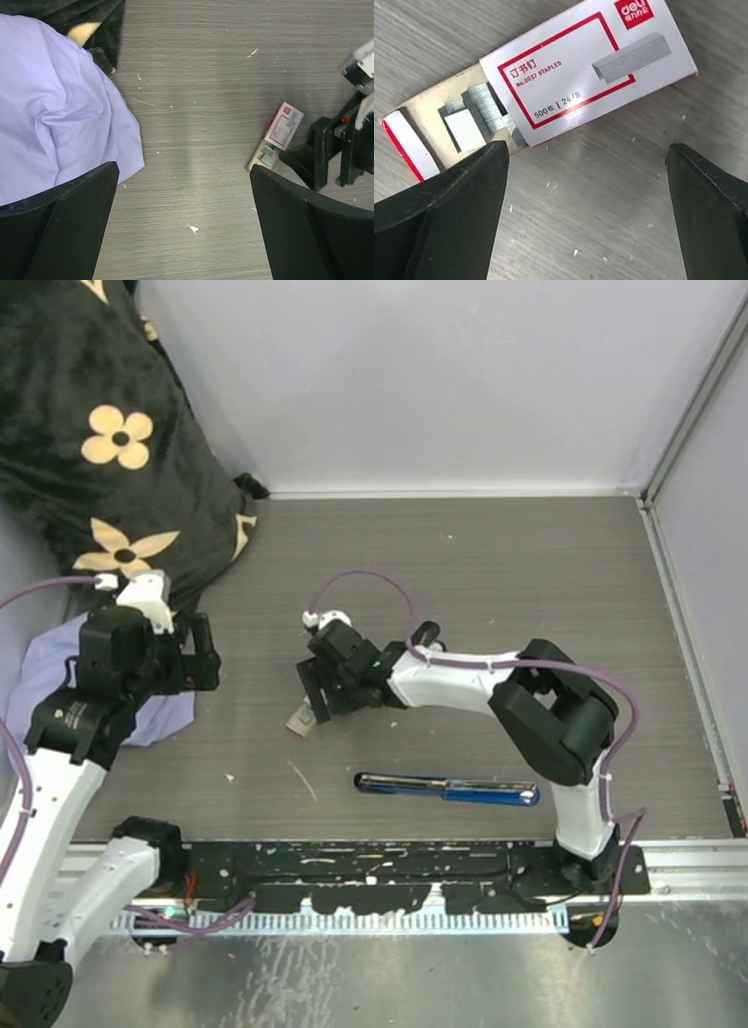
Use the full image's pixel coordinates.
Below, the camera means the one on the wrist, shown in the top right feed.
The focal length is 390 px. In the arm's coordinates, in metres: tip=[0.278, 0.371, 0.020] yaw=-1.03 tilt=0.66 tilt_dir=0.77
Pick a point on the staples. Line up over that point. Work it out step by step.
Staples: at (569, 75)
Going straight down, the gripper lands at: (590, 145)
Error right in the image ≈ -0.004 m
Error up in the image ≈ 0.029 m
Image right, in the arm's axes = (cos(yaw), sin(yaw)) = (cos(-1.03), sin(-1.03)) = (0.515, -0.857)
Image up, in the arm's axes = (-sin(yaw), cos(yaw)) = (0.857, 0.515)
Move = error right × image right + error up × image up = -0.004 × (0.515, -0.857) + 0.029 × (0.857, 0.515) = (0.023, 0.018) m
Goal = tip + move = (0.278, 0.371) + (0.023, 0.018) = (0.301, 0.389) m
Distance to move = √(0.023² + 0.018²) = 0.029 m
Lined up before moving (within 0.02 m)? 0.029 ≥ 0.02, so no
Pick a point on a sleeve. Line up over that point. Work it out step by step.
Sleeve: at (628, 50)
Going straight down, the gripper lands at: (590, 145)
Error right in the image ≈ 0.016 m
Error up in the image ≈ 0.039 m
Image right, in the arm's axes = (cos(yaw), sin(yaw)) = (cos(-1.03), sin(-1.03)) = (0.515, -0.857)
Image up, in the arm's axes = (-sin(yaw), cos(yaw)) = (0.857, 0.515)
Move = error right × image right + error up × image up = 0.016 × (0.515, -0.857) + 0.039 × (0.857, 0.515) = (0.042, 0.006) m
Goal = tip + move = (0.278, 0.371) + (0.042, 0.006) = (0.320, 0.377) m
Distance to move = √(0.042² + 0.006²) = 0.042 m
Lined up before moving (within 0.02 m)? 0.042 ≥ 0.02, so no
